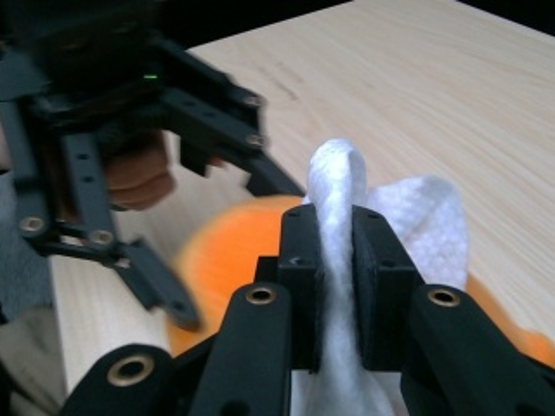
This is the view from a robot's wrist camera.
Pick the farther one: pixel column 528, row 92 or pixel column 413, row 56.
pixel column 413, row 56
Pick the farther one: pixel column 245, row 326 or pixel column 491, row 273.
pixel column 491, row 273
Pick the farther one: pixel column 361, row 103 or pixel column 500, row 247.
pixel column 361, row 103
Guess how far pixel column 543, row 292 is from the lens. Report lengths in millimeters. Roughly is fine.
229 mm
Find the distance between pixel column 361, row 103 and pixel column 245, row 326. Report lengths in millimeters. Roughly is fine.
368 mm
